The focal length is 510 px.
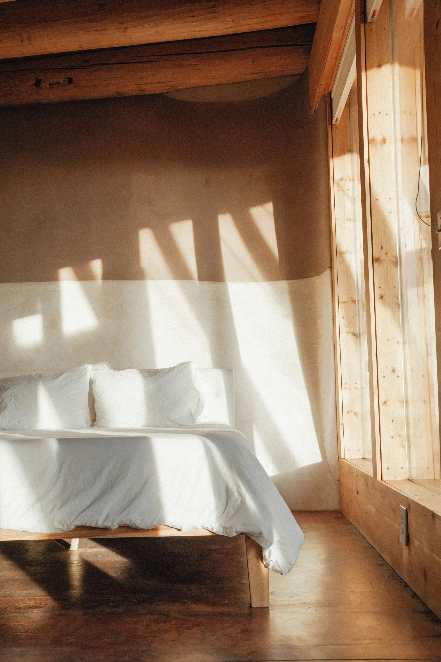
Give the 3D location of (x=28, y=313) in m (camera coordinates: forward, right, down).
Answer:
(3.85, -1.44, -0.13)

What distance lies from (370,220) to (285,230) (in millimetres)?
1291

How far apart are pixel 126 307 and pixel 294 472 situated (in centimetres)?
170

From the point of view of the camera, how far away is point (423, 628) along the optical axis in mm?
1686

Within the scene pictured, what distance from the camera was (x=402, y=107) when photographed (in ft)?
7.53

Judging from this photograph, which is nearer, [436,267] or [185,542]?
[436,267]

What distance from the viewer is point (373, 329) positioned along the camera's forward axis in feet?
8.04

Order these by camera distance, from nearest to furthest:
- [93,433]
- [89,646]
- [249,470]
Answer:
1. [89,646]
2. [249,470]
3. [93,433]

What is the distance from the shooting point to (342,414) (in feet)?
11.3

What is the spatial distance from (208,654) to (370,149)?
223 cm

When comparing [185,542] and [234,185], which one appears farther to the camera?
[234,185]

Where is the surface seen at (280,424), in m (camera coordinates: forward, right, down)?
(3.63, 0.42, 0.66)

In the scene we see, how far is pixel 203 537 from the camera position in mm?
2902

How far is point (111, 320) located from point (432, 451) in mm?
2497

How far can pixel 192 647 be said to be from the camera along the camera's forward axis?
1591 millimetres

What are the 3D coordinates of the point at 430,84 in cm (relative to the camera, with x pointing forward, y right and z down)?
(171, 70, -82)

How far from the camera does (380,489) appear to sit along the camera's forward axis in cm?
239

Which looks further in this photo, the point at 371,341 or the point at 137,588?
the point at 371,341

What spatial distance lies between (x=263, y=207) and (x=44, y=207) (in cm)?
167

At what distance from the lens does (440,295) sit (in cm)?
164

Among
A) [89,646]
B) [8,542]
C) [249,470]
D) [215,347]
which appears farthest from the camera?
[215,347]

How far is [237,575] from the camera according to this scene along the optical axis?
7.36 feet

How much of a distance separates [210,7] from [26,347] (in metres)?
2.63
